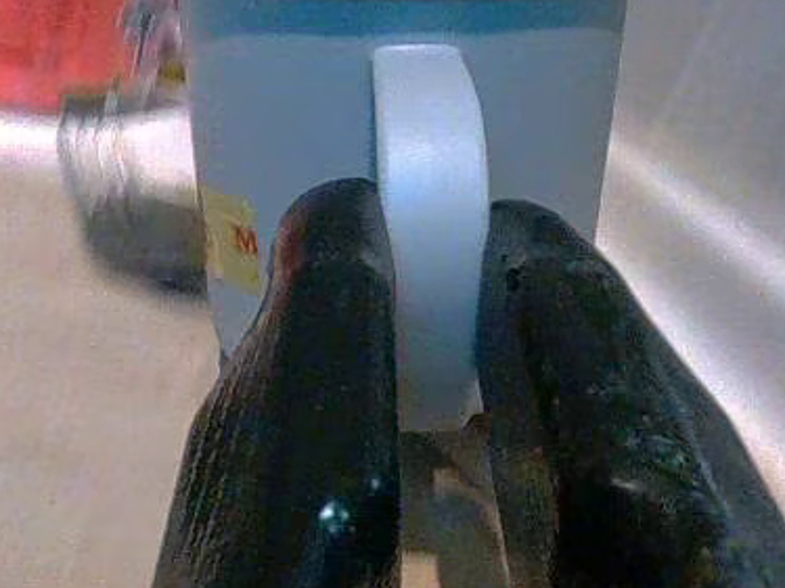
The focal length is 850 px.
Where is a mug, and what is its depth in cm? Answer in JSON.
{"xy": [425, 53], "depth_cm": 11.7}
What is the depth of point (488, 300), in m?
0.086
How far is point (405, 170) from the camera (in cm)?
9.4
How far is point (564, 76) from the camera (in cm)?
13.1
